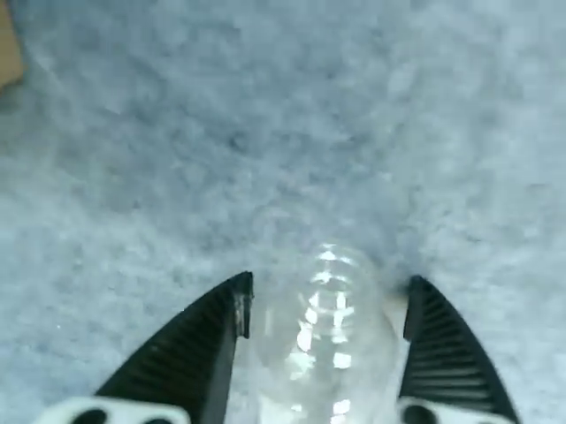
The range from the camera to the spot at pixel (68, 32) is 8.9 cm.
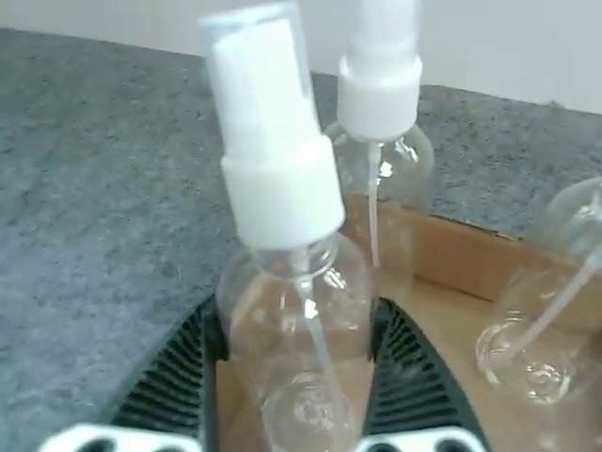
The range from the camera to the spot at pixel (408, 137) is 12.5 cm.
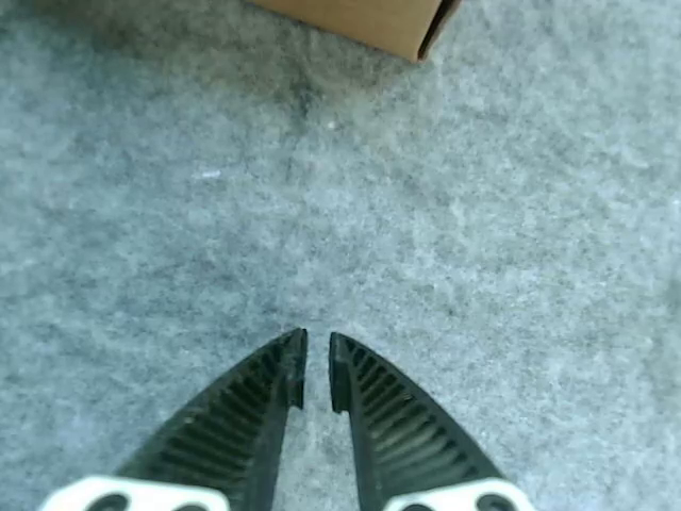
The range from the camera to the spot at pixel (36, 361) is 12.6 cm.
